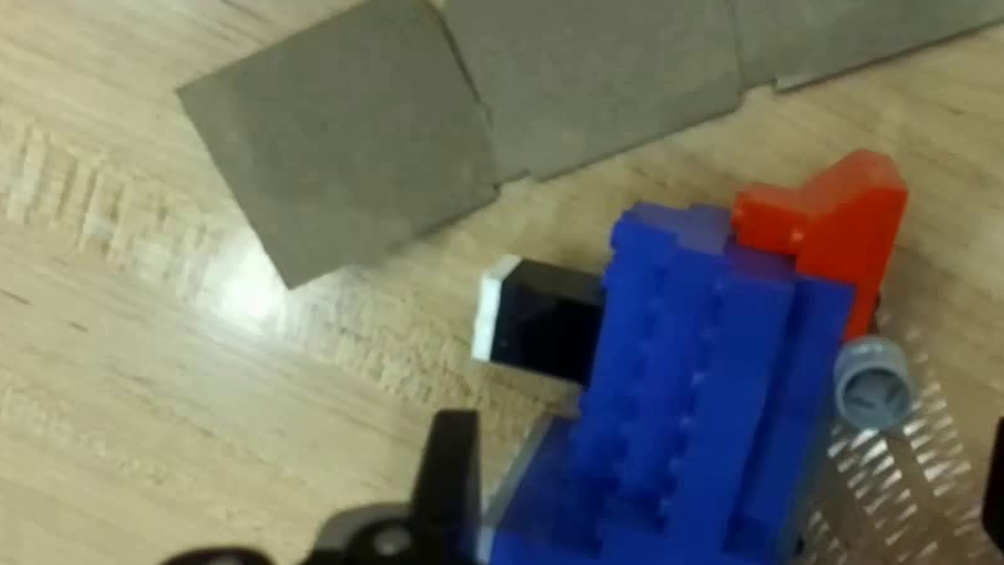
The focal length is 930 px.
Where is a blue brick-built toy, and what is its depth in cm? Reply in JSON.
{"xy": [649, 514], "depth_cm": 15.6}
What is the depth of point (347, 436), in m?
0.220
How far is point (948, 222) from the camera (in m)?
0.182
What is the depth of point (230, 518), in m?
0.234
